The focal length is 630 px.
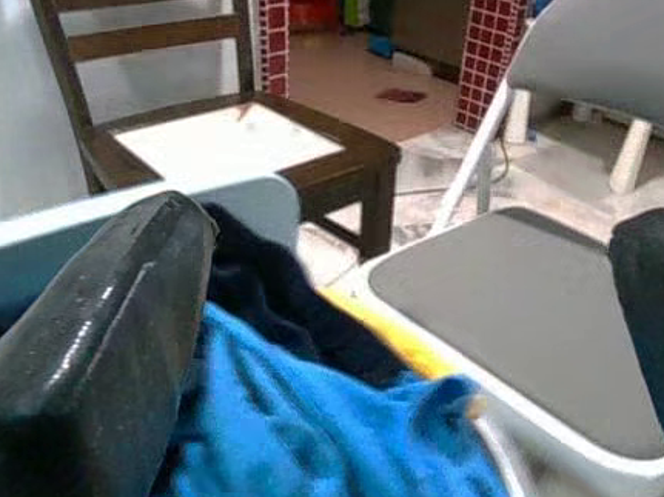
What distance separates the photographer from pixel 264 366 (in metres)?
0.281

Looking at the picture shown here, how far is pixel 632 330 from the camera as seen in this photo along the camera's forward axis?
9.6cm

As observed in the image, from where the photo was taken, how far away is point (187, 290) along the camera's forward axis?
0.091 metres

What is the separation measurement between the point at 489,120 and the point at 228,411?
2.303ft

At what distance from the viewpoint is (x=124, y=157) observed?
97.7 centimetres

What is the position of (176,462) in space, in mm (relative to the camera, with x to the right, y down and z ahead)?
(-64, 88, 266)

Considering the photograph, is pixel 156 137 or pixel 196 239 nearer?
pixel 196 239

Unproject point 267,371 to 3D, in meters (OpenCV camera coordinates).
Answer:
(-0.028, 0.054, 0.279)

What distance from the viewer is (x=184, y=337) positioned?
9.1 cm

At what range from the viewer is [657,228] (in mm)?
90

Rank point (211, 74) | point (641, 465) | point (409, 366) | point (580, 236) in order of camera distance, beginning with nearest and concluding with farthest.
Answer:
point (409, 366) < point (641, 465) < point (580, 236) < point (211, 74)

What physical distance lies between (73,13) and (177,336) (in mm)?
1135

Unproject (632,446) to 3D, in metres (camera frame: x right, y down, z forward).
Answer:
(0.260, 0.172, 0.538)

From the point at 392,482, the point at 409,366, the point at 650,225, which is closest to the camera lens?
the point at 650,225

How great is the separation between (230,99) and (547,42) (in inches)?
24.26

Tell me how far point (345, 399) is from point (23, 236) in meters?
0.244

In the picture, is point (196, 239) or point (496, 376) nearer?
point (196, 239)

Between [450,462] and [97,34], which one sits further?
[97,34]

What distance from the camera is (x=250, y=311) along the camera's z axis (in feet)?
1.068

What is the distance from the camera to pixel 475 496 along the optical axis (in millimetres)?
242

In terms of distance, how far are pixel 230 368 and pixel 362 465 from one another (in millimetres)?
72

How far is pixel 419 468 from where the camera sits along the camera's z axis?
9.52 inches

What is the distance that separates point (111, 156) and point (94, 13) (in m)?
0.294
